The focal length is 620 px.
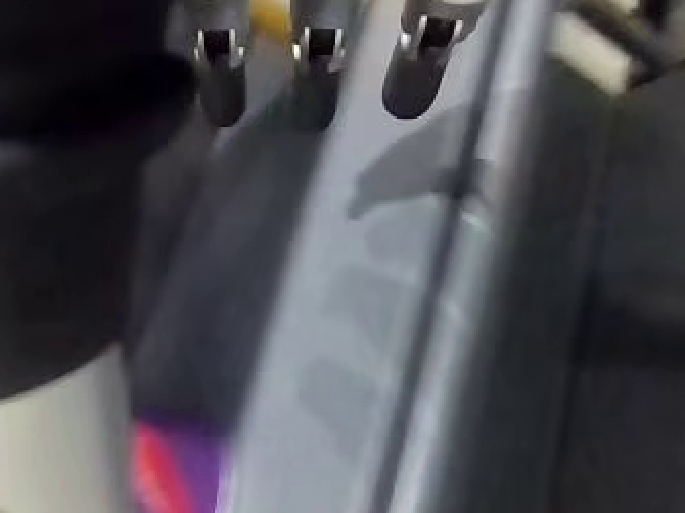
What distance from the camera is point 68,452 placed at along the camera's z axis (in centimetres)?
7.0

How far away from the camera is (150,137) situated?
0.06 m

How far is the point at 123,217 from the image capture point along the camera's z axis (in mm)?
62

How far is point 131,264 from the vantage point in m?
0.07

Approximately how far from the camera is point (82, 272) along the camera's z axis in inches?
2.38

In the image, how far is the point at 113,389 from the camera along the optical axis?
74 mm

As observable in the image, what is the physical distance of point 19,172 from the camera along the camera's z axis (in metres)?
0.05

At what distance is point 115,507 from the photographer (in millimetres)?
80

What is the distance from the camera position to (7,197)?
0.05m

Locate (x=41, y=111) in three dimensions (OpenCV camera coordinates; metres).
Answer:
(-0.025, -0.012, 0.049)
